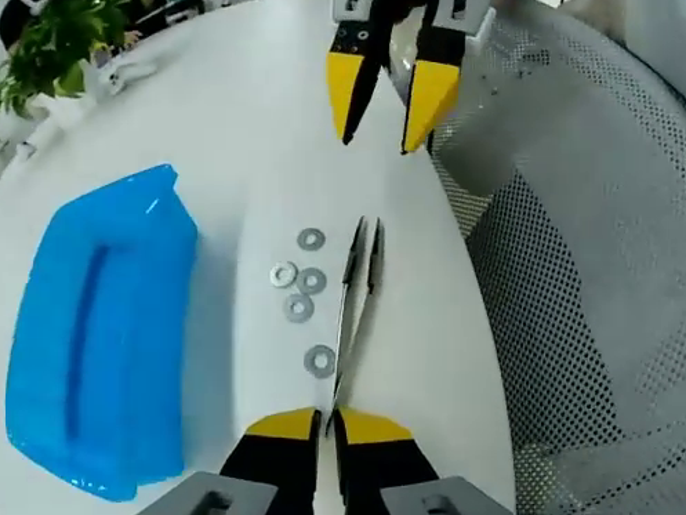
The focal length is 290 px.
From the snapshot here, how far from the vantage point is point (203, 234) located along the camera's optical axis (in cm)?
18.1

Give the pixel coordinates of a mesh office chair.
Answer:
[591,253]

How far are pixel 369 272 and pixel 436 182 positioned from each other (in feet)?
0.288

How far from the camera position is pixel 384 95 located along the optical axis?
262 mm

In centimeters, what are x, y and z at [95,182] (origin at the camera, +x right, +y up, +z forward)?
(-27.7, 8.8, 23.4)

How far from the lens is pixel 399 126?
231 millimetres

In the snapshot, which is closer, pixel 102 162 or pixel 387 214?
pixel 387 214

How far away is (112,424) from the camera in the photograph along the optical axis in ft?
0.356

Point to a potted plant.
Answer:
[54, 32]

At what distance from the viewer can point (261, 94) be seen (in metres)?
0.283

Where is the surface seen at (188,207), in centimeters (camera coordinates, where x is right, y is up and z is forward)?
(-11.5, 3.8, 19.5)

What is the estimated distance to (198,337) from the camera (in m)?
0.143

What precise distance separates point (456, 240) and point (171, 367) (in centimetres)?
17.4

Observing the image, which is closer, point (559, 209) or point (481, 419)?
point (481, 419)

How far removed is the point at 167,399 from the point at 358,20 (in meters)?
0.216

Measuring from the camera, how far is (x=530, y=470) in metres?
0.103

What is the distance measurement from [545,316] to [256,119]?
290 millimetres

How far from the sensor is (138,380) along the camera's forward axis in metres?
0.092

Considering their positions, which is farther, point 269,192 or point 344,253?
point 269,192
